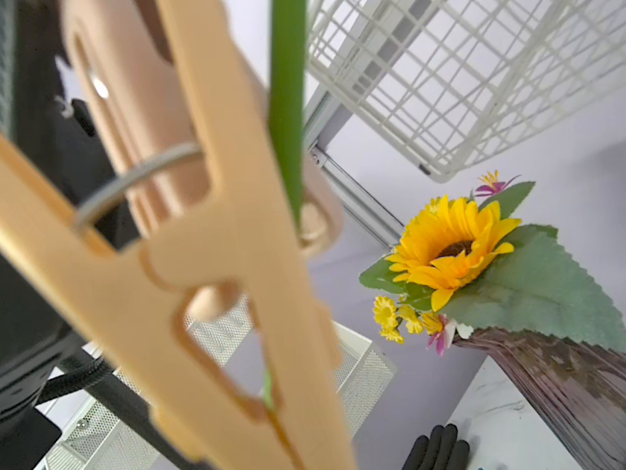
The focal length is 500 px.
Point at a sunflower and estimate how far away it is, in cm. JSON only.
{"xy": [450, 244], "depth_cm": 31.8}
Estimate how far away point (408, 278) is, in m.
0.313
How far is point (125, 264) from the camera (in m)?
0.060
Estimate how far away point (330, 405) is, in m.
0.065
